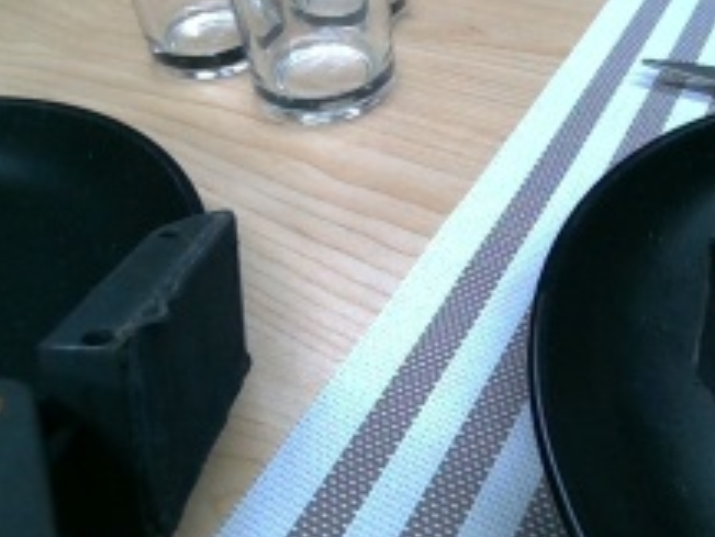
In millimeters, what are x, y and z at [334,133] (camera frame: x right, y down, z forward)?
(-8, -51, 270)

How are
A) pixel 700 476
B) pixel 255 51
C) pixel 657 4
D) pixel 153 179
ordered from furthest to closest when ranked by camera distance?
pixel 657 4 → pixel 255 51 → pixel 153 179 → pixel 700 476

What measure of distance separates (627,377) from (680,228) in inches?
2.14

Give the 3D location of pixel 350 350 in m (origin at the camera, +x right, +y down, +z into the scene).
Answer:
(-0.001, 0.022, 0.199)

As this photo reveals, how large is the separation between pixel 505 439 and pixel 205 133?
6.67 inches

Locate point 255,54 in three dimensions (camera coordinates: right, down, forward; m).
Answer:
(-0.037, -0.079, 0.262)

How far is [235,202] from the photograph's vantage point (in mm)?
248

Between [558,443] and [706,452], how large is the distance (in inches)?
1.61

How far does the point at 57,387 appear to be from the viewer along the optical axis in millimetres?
75

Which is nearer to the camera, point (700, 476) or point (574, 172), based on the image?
point (700, 476)

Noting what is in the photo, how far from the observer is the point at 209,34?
29.0 centimetres

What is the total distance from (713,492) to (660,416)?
0.064ft

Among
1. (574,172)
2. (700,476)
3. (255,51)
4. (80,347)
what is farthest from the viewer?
(255,51)

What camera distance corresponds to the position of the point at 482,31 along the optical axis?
310 mm

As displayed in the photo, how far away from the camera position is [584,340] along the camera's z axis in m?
0.17

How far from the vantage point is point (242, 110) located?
287mm

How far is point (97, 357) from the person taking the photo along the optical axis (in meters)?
0.07

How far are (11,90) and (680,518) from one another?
0.30 meters

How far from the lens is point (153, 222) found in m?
0.20

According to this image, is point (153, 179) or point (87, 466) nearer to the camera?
point (87, 466)

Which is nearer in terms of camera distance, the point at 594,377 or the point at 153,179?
the point at 594,377

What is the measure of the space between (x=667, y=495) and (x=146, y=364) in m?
0.12

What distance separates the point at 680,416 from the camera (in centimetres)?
16.2
